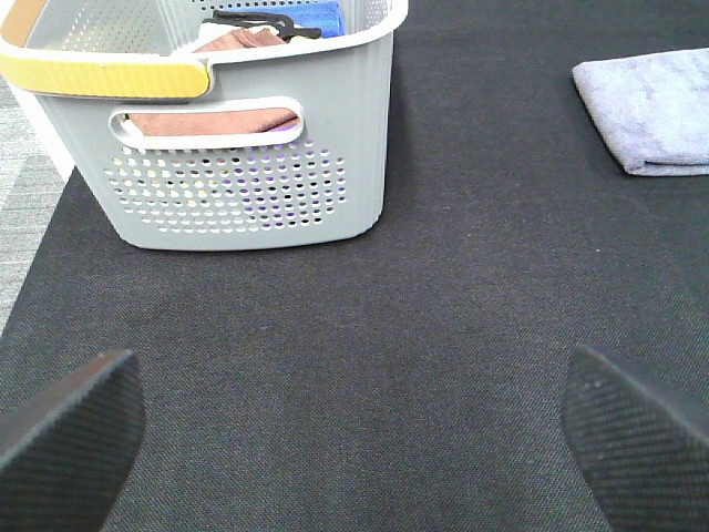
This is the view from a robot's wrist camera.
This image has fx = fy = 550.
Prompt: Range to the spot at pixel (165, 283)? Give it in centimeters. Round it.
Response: about 43cm

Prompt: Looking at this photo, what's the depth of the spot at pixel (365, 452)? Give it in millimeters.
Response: about 343mm

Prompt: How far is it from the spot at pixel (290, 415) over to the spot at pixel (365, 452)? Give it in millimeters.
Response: about 54mm

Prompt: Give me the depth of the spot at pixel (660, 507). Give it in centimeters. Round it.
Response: about 9cm

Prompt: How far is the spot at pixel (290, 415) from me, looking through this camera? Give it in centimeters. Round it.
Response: about 36cm

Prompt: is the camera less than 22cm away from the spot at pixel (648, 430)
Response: yes

